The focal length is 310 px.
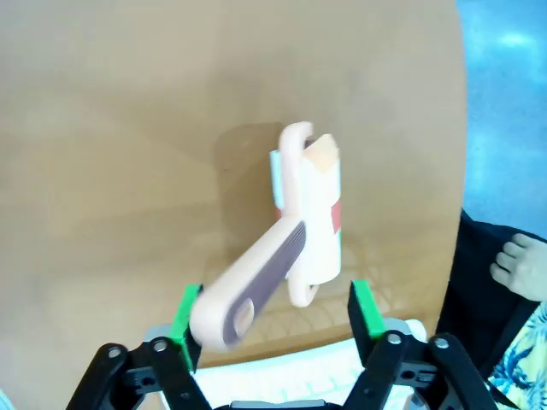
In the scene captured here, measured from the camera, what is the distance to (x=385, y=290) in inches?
12.26

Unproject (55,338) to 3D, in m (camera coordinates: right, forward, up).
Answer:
(-0.214, 0.234, -0.128)

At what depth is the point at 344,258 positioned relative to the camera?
0.28 meters

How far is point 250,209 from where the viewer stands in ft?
0.81

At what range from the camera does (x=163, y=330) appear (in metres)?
0.11

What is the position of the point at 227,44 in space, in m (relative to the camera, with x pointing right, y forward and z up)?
(-0.033, 0.207, 0.122)

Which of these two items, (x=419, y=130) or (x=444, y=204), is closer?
(x=419, y=130)

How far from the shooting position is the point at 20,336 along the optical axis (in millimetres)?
223

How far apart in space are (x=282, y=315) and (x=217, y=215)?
11.9cm

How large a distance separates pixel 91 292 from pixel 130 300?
0.04m

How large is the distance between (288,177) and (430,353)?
0.424 feet

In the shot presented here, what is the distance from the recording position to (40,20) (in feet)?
0.52

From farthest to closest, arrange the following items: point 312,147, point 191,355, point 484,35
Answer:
point 484,35 → point 312,147 → point 191,355

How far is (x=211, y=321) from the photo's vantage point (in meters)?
0.10

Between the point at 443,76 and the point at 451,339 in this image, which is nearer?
the point at 451,339

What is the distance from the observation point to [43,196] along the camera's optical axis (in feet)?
0.66

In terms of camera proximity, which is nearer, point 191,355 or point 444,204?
point 191,355

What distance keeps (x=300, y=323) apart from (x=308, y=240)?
0.433 ft

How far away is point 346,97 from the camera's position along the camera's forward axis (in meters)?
0.24

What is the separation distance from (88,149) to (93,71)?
0.06m

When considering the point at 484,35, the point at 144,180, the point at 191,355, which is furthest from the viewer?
the point at 484,35

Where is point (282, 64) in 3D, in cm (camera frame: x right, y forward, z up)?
(0.7, 22.1, 11.2)

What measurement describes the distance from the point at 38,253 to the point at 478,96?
5.361 ft
